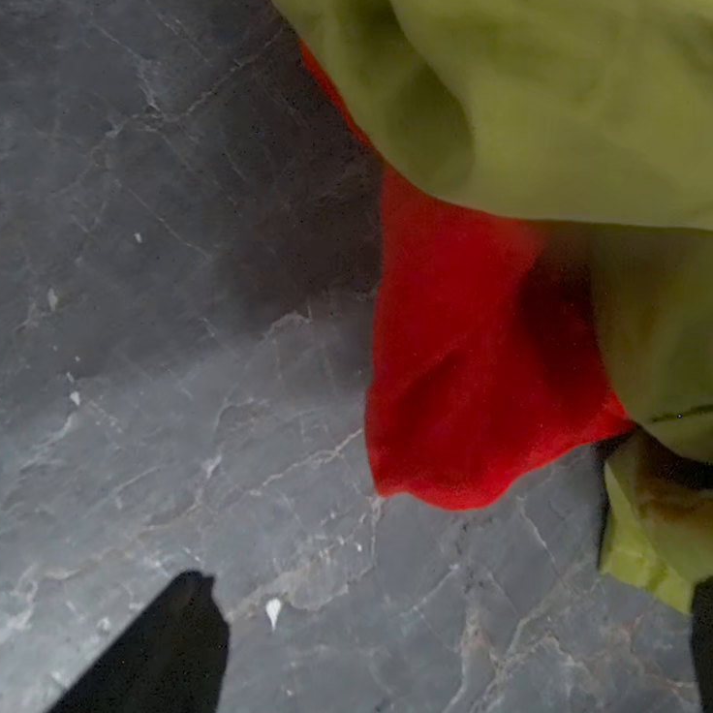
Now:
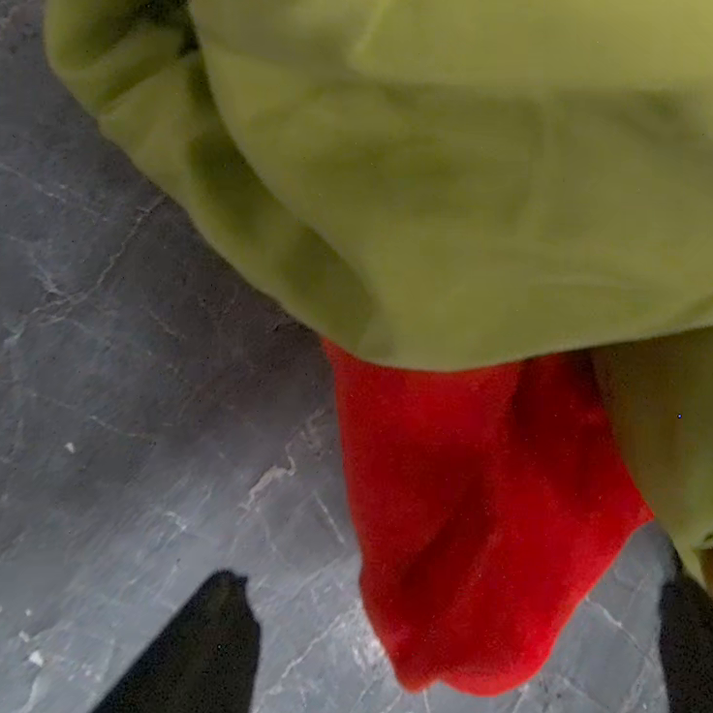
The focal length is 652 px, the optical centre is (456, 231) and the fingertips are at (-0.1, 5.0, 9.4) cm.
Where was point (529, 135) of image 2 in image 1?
[608, 39]
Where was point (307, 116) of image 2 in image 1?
out of view
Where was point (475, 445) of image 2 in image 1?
[487, 302]
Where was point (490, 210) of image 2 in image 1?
[567, 90]
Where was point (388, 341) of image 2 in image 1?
[464, 174]
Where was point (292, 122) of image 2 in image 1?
out of view
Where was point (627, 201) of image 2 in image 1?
[667, 109]
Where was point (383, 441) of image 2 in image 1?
[421, 273]
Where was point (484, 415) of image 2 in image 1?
[501, 279]
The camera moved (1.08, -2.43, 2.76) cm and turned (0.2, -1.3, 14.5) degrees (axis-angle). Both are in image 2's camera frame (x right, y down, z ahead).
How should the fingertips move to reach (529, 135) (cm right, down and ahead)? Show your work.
Same point in image 1: (608, 39)
Lens distortion: small
Corrected for the turn = (608, 39) rotated by (-0.2, 1.3, -14.5) degrees = (570, 7)
Disparity in y = 7 - 135 = -128 px
Pixels from centre = 7 - 231 = -224 px
Depth = (focal length × move down - pixels from centre × move ahead) / disparity = (652 × (-2.43) - (-224) × 2.76) / (-128) = (-1584.36 - (-618.24)) / (-128) = -966.12 / (-128) = 7.5 cm
Right of the camera = (x - centre x) × depth / focal length = (529 - 456) × 7.5 / 652 = 0.8 cm
Down from the camera = (y - centre y) × depth / focal length = (135 - 231) × 7.5 / 652 = -1.1 cm
Offset = (right, down, depth) - fingertips = (0.8, -1.1, 7.5) - (-0.1, 5.0, 9.4) = (0.9, -6.1, -1.9) cm
Between the fingers? no
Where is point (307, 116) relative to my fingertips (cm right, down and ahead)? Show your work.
Same point in image 1: out of view, so can't triangulate
Estimated depth ≈ 8.0 cm
Right of the camera = (x - centre x) × depth / focal length = (307 - 456) × 8.0 / 652 = -1.8 cm
Down from the camera = (y - centre y) × depth / focal length = (116 - 231) × 8.0 / 652 = -1.4 cm
Offset = (right, down, depth) - fingertips = (-1.8, -1.4, 8.0) - (-0.1, 5.0, 9.4) = (-1.7, -6.4, -1.4) cm
Between the fingers? no
